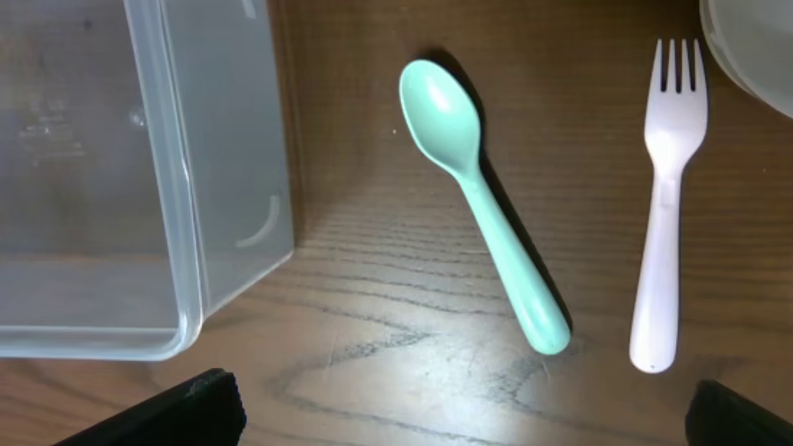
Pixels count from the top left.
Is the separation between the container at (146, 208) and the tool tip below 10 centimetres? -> no
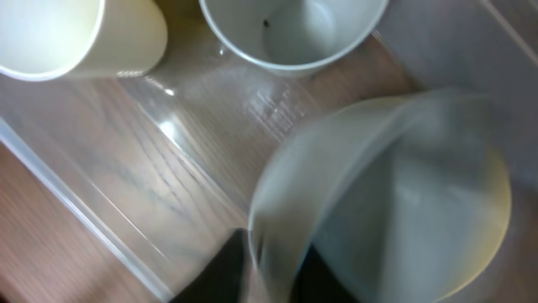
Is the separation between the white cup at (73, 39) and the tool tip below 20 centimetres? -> yes
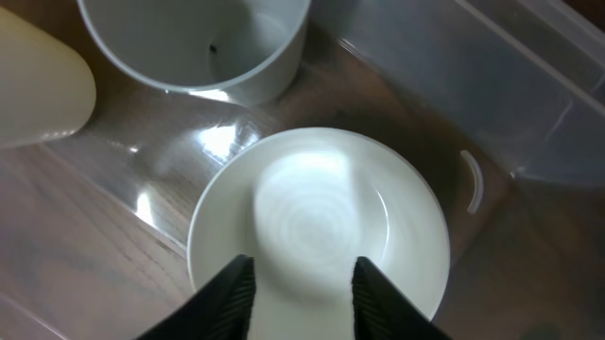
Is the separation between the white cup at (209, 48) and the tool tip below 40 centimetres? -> yes
